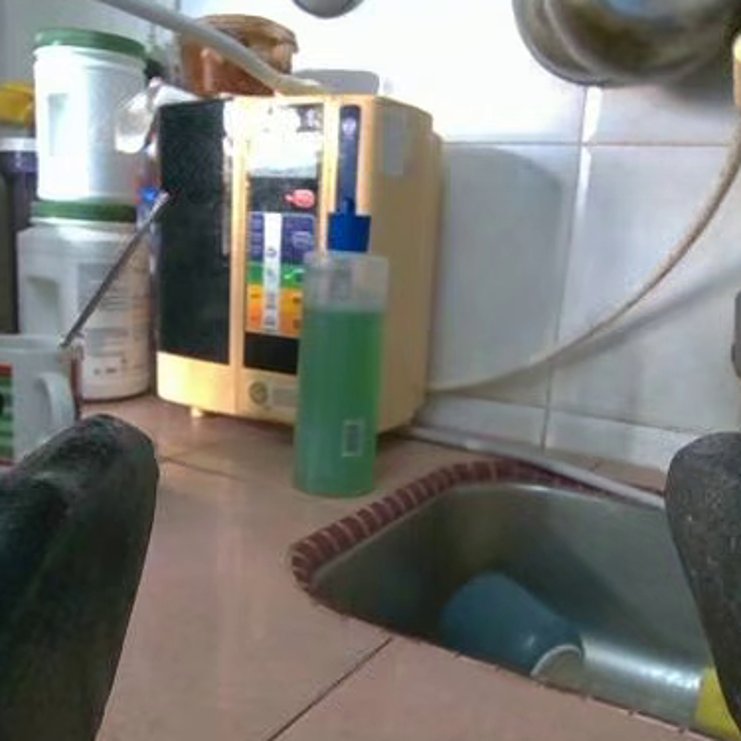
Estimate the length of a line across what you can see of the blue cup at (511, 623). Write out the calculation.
True size ≈ 10.5 cm
Edge pixels: (449, 603), (581, 646)
Apparent size = √((581 − 449)² + (646 − 603)²) = 139 px
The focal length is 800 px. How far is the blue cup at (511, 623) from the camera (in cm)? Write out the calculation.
Distance from the camera = focal length × true size / apparent size = 800 × 10.5 / 139 = 60.4 cm
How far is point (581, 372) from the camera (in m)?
0.733
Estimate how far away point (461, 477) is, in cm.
67.1
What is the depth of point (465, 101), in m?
0.755
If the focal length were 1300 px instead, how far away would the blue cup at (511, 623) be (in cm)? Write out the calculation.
Distance from the camera = focal length × true size / apparent size = 1300 × 10.5 / 139 = 98.2 cm
